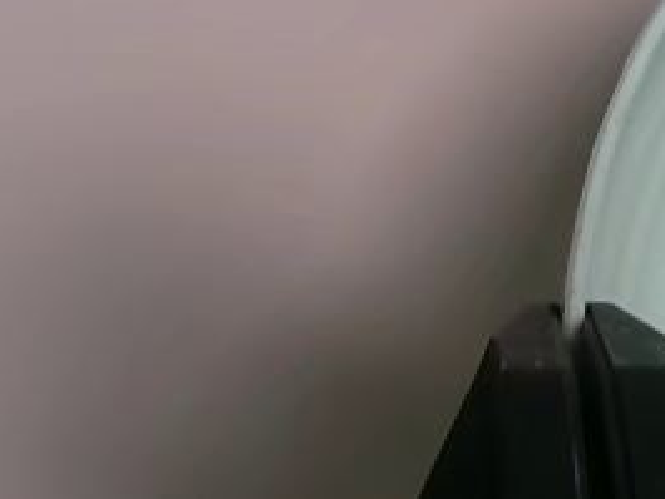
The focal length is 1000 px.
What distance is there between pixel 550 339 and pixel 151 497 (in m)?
0.11

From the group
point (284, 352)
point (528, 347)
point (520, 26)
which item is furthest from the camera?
point (520, 26)

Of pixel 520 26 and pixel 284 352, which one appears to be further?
pixel 520 26

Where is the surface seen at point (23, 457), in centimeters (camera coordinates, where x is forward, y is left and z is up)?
(18.9, 5.5, -3.8)

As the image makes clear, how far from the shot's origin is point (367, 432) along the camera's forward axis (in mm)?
195

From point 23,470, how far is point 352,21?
0.12m

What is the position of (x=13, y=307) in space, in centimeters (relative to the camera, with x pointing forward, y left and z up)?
(19.8, 5.9, -1.1)

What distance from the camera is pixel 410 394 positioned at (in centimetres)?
19.8

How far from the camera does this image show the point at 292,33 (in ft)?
0.72

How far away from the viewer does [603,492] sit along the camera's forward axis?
0.08 meters

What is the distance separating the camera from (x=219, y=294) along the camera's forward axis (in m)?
0.20

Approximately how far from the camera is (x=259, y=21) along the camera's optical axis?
22.2 cm

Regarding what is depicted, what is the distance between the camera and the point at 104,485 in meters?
0.19

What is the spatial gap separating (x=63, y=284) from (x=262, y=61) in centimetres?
6.3

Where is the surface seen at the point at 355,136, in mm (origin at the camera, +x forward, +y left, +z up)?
(215, -6, 25)

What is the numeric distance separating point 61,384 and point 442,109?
0.10 metres

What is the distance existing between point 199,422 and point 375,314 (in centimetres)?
4.0

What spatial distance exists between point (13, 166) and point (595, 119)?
0.13 metres

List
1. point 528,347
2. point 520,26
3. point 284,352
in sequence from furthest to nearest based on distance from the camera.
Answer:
point 520,26 → point 284,352 → point 528,347

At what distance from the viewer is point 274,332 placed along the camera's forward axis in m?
0.20

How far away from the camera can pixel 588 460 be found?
89mm
